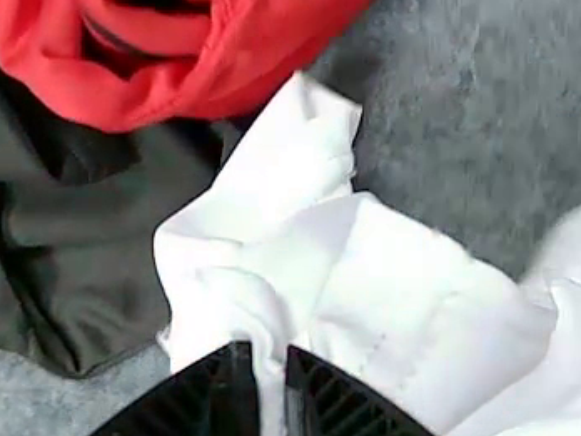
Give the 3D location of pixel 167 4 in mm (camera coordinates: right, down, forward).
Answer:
(-31, -53, 192)

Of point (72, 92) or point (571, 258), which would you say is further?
point (571, 258)

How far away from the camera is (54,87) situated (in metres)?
0.18

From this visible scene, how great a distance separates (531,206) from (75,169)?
0.15 m

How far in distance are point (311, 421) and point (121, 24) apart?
4.08 inches

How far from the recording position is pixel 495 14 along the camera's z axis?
0.26 m

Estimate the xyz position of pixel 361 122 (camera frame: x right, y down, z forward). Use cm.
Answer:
(2.5, -3.3, 26.5)

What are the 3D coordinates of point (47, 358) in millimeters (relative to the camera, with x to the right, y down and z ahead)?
(-84, 48, 261)

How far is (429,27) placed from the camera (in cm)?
26.0

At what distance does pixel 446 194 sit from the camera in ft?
0.88

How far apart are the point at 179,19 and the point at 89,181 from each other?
0.06 metres

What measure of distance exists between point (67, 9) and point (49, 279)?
0.11m

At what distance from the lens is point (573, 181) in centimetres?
26.3

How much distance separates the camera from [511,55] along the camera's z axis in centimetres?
26.0

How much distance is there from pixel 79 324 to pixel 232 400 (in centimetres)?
15.1

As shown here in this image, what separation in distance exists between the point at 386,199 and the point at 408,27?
59 millimetres

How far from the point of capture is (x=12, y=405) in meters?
0.28

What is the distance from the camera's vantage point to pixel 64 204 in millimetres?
245

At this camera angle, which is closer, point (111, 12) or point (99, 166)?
point (111, 12)

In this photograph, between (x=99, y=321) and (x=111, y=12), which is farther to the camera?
(x=99, y=321)

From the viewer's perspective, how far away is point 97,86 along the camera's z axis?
0.588 feet
